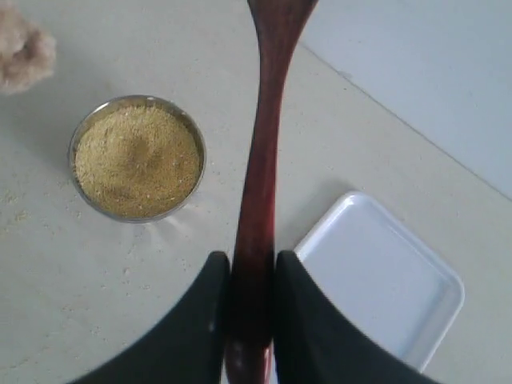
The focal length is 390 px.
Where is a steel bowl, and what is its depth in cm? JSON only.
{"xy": [134, 100], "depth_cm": 43.3}
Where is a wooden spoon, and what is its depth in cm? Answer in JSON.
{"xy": [257, 254], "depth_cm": 10.4}
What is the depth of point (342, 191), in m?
0.517
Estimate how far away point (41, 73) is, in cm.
34.6
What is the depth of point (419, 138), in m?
0.568
